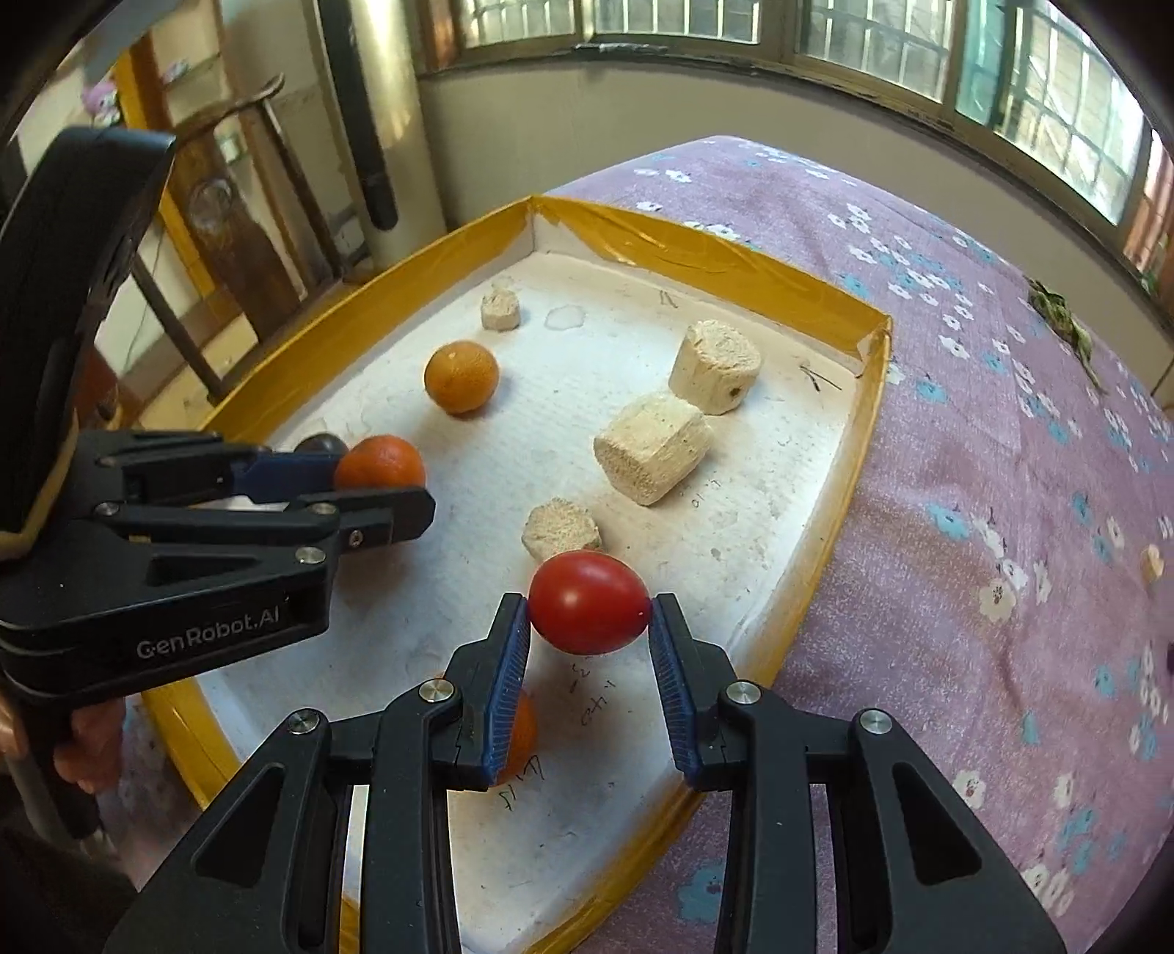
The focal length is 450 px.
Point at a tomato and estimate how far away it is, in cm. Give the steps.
Pixel: (588, 601)
Edges: (529, 602), (649, 602)
Apparent size = 649 − 529 = 120 px
Physical size ≈ 3.0 cm
Depth = focal length × physical size ÷ apparent size = 450 × 3.0 ÷ 120 = 11.2 cm
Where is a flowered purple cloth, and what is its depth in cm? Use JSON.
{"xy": [955, 594], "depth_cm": 13.5}
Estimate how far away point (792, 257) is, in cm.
27.1
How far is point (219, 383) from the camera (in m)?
0.627
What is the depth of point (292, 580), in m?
0.073
